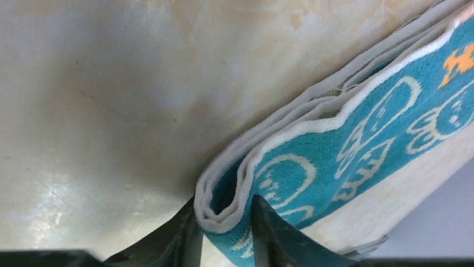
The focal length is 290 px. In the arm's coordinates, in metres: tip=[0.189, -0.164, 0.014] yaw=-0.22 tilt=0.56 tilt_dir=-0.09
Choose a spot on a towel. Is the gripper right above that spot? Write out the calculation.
Towel: pixel (424, 82)
Where the gripper would land: (217, 189)
Gap right in the picture ≈ 0.115 m
Gap up in the picture ≈ 0.039 m
Picture right, in the arm's axes = (cos(yaw), sin(yaw)) = (cos(-0.22), sin(-0.22)) = (0.976, -0.218)
Picture up, in the arm's axes = (-sin(yaw), cos(yaw)) = (0.218, 0.976)
Move = gap right × picture right + gap up × picture up = 0.115 × (0.976, -0.218) + 0.039 × (0.218, 0.976) = (0.121, 0.013) m
New position = tip + move = (0.189, -0.164) + (0.121, 0.013) = (0.310, -0.151) m
Length of the move = √(0.121² + 0.013²) = 0.122 m
Lined up (within 0.02 m)? 0.122 ≥ 0.02, so no
